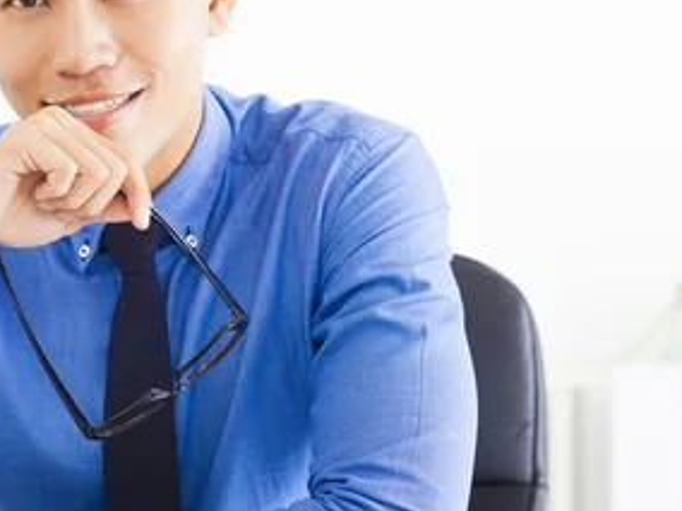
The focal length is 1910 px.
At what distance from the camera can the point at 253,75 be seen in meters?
3.55

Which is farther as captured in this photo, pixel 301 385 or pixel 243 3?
pixel 243 3

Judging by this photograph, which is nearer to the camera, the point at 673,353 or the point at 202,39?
the point at 202,39

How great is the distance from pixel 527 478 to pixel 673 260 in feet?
5.88

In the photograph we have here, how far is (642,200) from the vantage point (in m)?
3.51

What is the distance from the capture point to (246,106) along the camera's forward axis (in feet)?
6.24

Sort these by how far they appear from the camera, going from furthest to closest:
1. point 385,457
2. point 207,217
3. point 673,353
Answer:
point 673,353, point 207,217, point 385,457

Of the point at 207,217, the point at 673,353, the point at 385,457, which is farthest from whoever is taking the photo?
the point at 673,353

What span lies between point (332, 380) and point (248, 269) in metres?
0.19

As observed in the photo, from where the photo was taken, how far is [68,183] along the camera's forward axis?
1.52 m

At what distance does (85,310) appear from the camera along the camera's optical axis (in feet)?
5.70

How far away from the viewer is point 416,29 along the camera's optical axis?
356 centimetres

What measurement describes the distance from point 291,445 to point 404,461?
9.7 inches

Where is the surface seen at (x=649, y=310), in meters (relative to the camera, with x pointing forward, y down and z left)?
(3.49, 0.10, -0.56)

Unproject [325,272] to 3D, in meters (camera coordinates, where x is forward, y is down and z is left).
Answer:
(1.72, 0.02, 0.01)

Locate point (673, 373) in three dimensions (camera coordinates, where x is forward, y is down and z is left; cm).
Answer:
(309, 19, -53)

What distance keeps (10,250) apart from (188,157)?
7.4 inches

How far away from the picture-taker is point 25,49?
1715mm

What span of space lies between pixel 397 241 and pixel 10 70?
0.38 metres

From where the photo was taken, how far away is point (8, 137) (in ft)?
5.06

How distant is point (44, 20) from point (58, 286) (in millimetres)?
244

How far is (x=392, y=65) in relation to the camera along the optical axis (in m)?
3.55

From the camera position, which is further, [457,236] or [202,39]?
[457,236]
